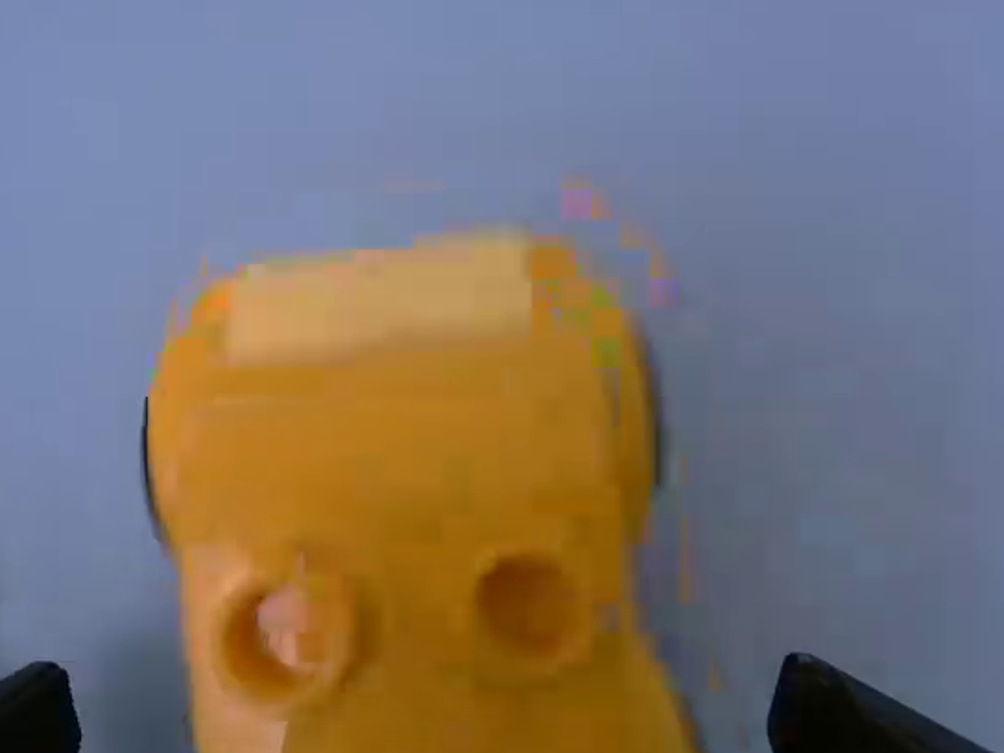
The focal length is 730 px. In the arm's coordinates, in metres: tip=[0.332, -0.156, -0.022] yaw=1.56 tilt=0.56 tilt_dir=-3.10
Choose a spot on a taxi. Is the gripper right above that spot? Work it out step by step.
Taxi: at (403, 536)
Going straight down, the gripper lands at: (421, 700)
Offset right in the image ≈ 0.000 m
Offset up in the image ≈ 0.022 m
Image right, in the arm's axes = (cos(yaw), sin(yaw)) = (cos(1.56), sin(1.56)) = (0.011, 1.000)
Image up, in the arm's axes = (-sin(yaw), cos(yaw)) = (-1.000, 0.011)
Move = offset right * image right + offset up * image up = 0.000 * (0.011, 1.000) + 0.022 * (-1.000, 0.011) = (-0.022, 0.000) m
Goal = tip + move = (0.332, -0.156) + (-0.022, 0.000) = (0.310, -0.156) m
Length of the move = sqrt((-0.022)^2 + 0.000^2) = 0.022 m
Lined up (within 0.02 m)? 0.022 >= 0.02, so no
